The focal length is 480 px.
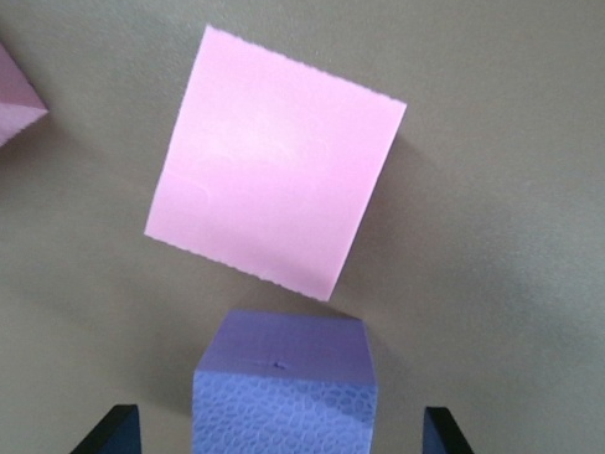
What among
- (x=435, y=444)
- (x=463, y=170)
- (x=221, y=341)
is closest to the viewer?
(x=435, y=444)

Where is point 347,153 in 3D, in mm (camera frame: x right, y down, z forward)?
(13, -21, 140)

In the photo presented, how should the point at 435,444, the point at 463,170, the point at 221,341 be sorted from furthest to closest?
the point at 463,170
the point at 221,341
the point at 435,444

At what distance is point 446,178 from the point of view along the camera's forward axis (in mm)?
199

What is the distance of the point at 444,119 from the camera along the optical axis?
0.195 meters

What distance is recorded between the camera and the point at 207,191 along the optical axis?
0.143 m

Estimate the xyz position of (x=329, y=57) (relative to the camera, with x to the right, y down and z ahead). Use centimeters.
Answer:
(1.1, -6.7, 19.3)

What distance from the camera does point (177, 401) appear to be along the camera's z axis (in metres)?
0.220

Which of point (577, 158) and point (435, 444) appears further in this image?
point (577, 158)

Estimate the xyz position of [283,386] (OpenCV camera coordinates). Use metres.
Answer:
(-0.006, 0.051, 0.152)

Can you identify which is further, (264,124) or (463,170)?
(463,170)

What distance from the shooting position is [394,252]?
8.06 inches

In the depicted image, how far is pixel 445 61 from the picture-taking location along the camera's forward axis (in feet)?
0.629

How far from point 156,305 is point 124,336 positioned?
22mm

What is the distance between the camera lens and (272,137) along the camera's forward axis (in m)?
0.140

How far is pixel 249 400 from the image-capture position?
0.153 meters

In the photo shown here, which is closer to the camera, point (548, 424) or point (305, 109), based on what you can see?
point (305, 109)

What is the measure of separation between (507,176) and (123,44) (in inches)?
6.46

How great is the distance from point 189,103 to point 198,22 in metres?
0.070

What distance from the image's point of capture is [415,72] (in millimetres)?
193

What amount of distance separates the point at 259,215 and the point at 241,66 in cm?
4.2

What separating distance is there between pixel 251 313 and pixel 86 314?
0.074m

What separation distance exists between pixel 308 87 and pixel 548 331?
6.07 inches
